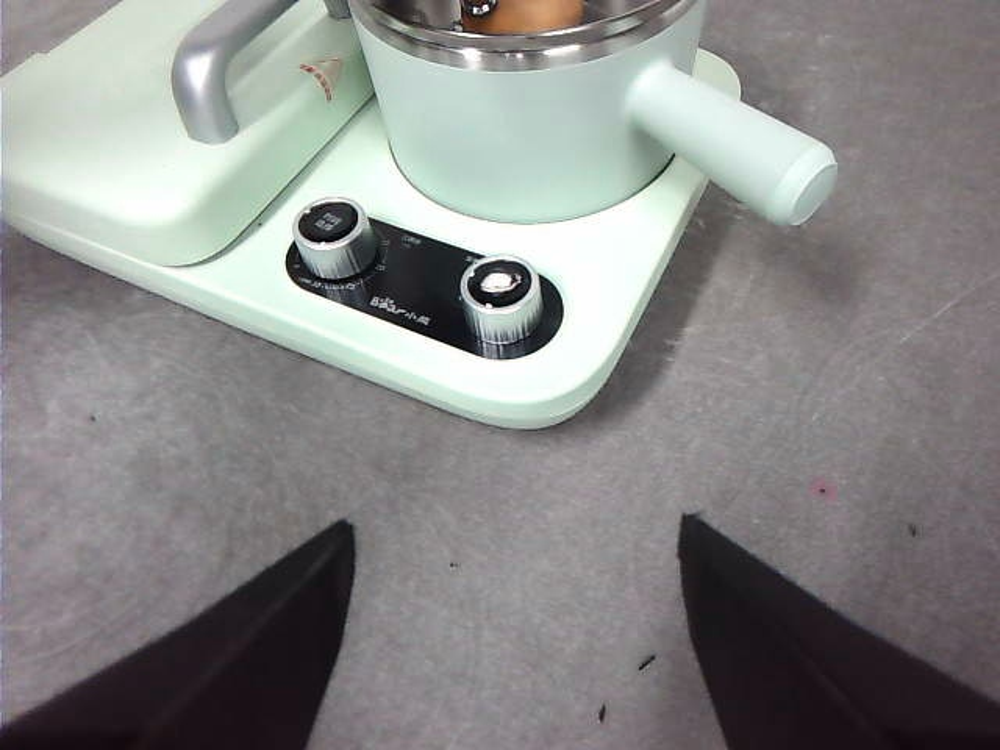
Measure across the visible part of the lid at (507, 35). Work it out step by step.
True size ≈ 11.0 cm
Edges: (375, 35), (653, 35)
Apparent size = 653 − 375 = 278 px
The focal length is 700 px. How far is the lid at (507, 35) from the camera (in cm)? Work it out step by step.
Depth = focal length × true size ÷ apparent size = 700 × 11.0 ÷ 278 = 27.7 cm
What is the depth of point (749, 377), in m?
0.344
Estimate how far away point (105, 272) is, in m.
0.373
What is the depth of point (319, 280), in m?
0.321
